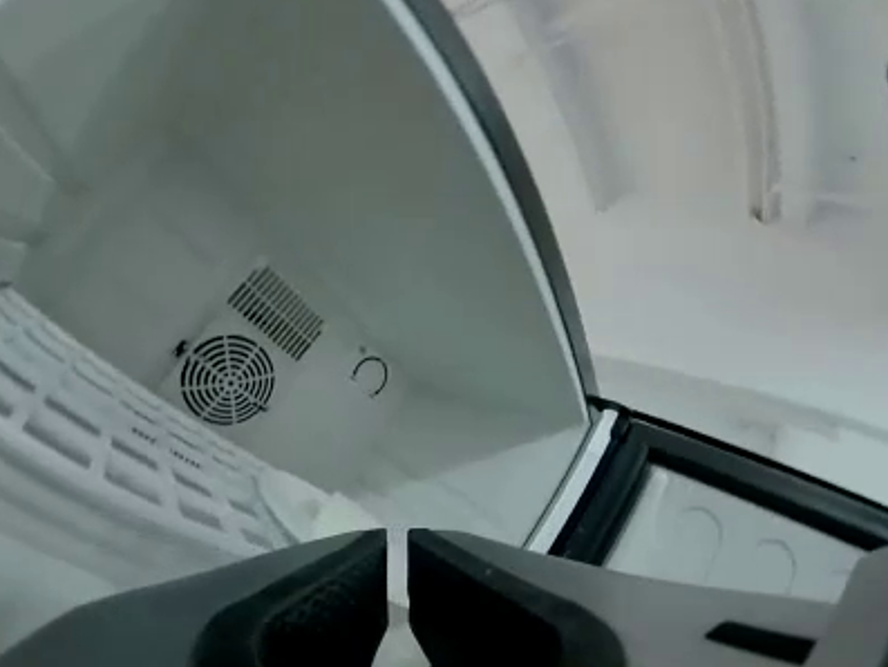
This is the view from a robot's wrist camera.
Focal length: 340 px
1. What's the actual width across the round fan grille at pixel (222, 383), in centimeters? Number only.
8.0
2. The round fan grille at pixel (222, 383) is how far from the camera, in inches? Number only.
10.5
